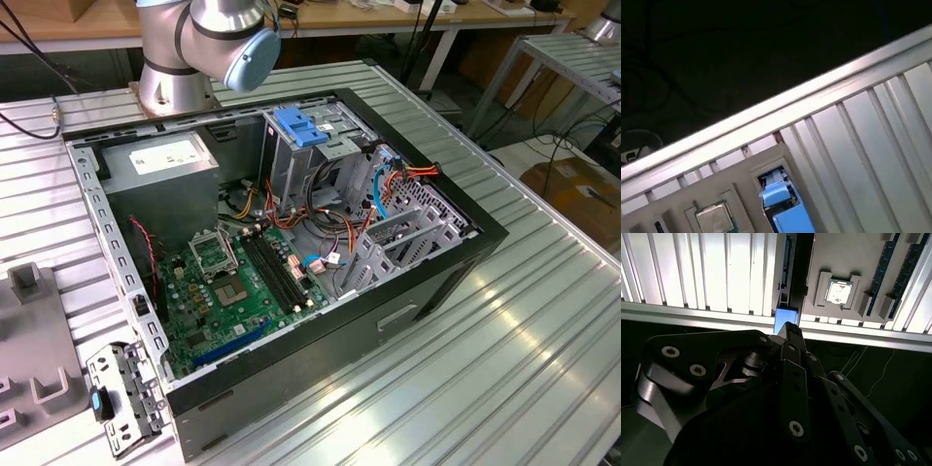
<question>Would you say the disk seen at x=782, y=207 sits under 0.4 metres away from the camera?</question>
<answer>Yes.</answer>
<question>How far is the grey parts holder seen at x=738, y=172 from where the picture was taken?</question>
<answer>About 0.337 metres.</answer>
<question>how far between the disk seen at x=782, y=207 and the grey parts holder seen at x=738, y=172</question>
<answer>About 0.147 metres apart.</answer>
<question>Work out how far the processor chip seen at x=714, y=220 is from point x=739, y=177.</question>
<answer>My estimate is 0.051 metres.</answer>
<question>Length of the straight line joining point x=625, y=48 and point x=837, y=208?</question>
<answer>About 1.120 metres.</answer>
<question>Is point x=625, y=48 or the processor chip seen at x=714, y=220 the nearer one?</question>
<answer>The processor chip seen at x=714, y=220 is closer to the camera.</answer>
